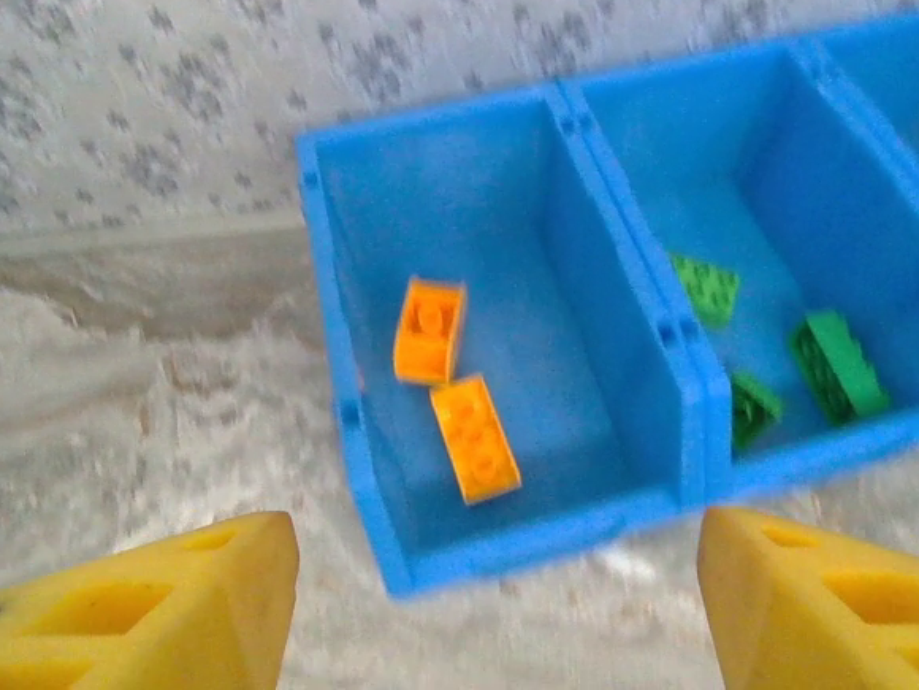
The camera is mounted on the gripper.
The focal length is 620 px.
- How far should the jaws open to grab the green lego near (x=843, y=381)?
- 35 mm.
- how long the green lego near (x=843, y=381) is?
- 63 mm.
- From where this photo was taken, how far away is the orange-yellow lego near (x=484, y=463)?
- 337 mm.
